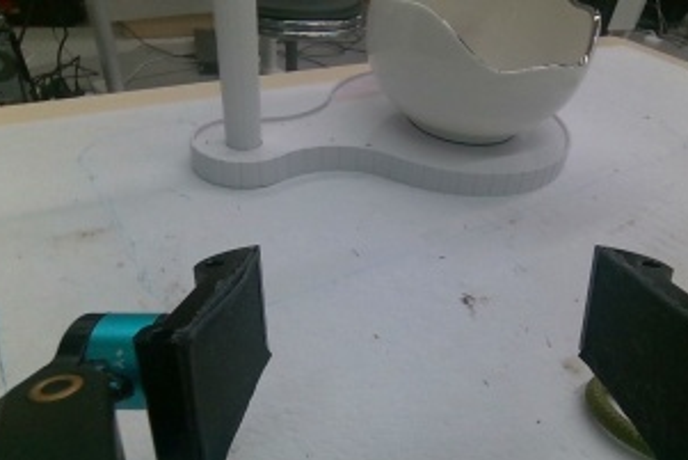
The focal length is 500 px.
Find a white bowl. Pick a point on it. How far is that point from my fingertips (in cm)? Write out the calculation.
Where the fingertips would meet: at (427, 302), depth ≈ 11.2 cm
White bowl: at (481, 62), depth ≈ 25.1 cm
Forward = object depth - fingertip depth = 25.1 - 11.2 = 13.9 cm
Right of the fingertips ≈ 4.1 cm
Down from the fingertips ≈ -11.3 cm
Total distance = √(forward² + right² + down²) = √(13.9² + 4.1² + (-11.3)²) = 18.4 cm
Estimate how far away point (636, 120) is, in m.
0.439
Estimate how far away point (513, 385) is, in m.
0.188
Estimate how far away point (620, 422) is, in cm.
17.3
